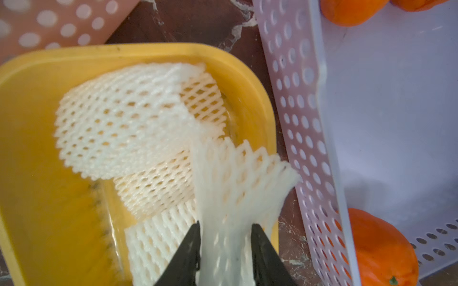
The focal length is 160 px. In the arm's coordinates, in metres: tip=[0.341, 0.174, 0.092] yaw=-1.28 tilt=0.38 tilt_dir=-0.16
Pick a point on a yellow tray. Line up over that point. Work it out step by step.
Yellow tray: at (61, 245)
Spot straight below the gripper: (225, 232)
Gap right in the picture ~ -0.115 m
Gap up in the picture ~ -0.024 m
Picture right, in the arm's axes = (cos(yaw), sin(yaw)) = (cos(-1.28), sin(-1.28)) = (0.287, -0.958)
Picture up, in the arm's axes = (-sin(yaw), cos(yaw)) = (0.958, 0.287)
Move = gap right * picture right + gap up * picture up = -0.115 * (0.287, -0.958) + (-0.024) * (0.958, 0.287) = (-0.056, 0.103) m
New position = tip + move = (0.341, 0.174) + (-0.056, 0.103) = (0.285, 0.277) m
Length of the move = sqrt((-0.056)**2 + 0.103**2) = 0.117 m
Lined up before the move (within 0.02 m)? 0.117 >= 0.02, so no
